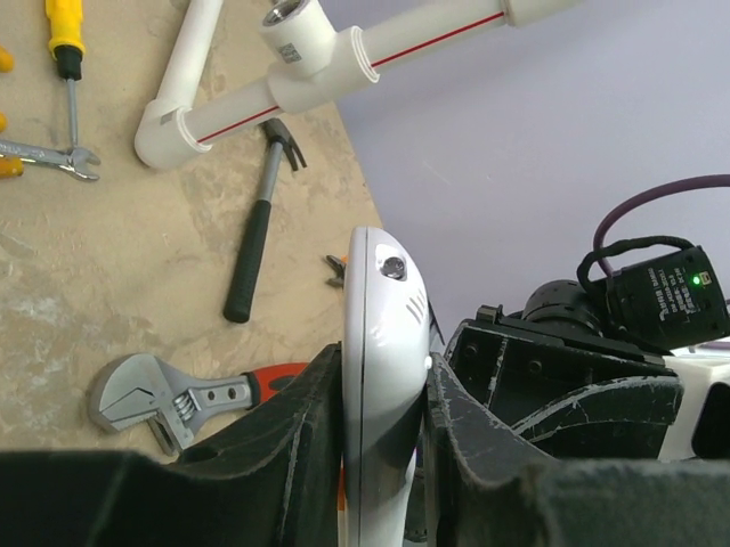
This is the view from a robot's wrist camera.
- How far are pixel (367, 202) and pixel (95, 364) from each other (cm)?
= 50
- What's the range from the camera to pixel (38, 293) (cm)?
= 28
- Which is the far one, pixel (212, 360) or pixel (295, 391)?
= pixel (212, 360)
